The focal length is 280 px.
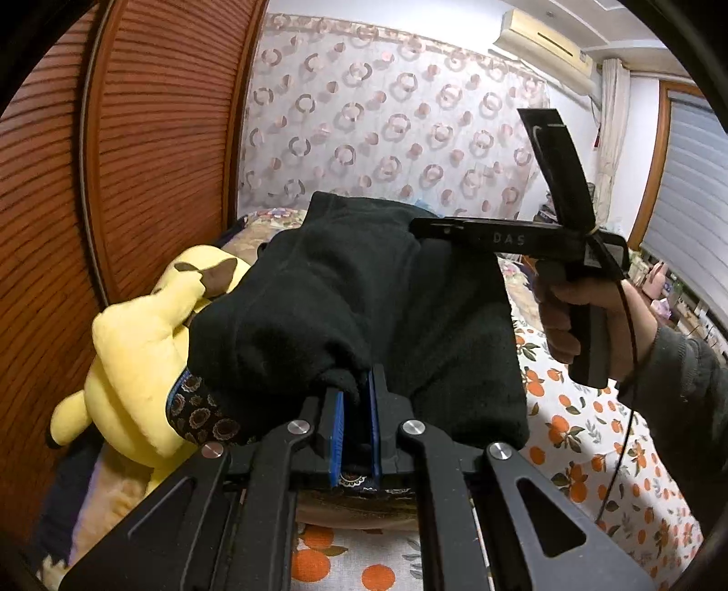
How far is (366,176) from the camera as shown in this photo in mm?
1808

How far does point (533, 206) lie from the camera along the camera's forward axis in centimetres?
182.2

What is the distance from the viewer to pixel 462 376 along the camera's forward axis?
12.1 centimetres

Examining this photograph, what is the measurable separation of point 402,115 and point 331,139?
1.685 feet

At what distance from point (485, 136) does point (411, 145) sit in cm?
55.6

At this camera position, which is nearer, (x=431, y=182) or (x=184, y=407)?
(x=184, y=407)

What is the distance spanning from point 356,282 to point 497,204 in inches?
84.35

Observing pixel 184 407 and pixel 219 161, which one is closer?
pixel 184 407

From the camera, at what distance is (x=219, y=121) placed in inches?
27.74

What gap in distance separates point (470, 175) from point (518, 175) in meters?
0.39

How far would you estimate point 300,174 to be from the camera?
1.80m

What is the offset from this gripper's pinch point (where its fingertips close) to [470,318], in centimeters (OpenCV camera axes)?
(5.9, -2.8, 0.8)

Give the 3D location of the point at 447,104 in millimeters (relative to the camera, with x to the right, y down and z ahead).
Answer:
(614, -1367, 1484)

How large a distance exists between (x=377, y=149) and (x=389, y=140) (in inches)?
4.14

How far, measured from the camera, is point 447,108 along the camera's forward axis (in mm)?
1501

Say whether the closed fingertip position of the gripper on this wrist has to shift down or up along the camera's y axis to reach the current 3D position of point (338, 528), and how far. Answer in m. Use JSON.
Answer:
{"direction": "down", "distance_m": 0.101}

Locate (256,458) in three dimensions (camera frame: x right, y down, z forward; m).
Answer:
(-0.026, 0.040, 0.062)

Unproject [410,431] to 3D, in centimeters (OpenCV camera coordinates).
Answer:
(1.5, 3.5, 7.3)

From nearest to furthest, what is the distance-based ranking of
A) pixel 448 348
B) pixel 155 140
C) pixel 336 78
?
pixel 448 348
pixel 155 140
pixel 336 78

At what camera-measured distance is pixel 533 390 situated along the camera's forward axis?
266 mm

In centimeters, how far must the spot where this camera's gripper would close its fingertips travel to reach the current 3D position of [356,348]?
2.4

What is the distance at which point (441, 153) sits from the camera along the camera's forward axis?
169.7cm

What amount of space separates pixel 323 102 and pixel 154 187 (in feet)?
4.86

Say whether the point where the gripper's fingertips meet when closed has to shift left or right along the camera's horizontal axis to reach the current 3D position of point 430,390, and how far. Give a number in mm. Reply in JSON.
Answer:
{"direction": "right", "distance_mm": 34}

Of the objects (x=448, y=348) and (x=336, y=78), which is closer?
(x=448, y=348)

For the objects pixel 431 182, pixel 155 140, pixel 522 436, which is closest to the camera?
pixel 522 436

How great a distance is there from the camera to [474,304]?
5.67 inches
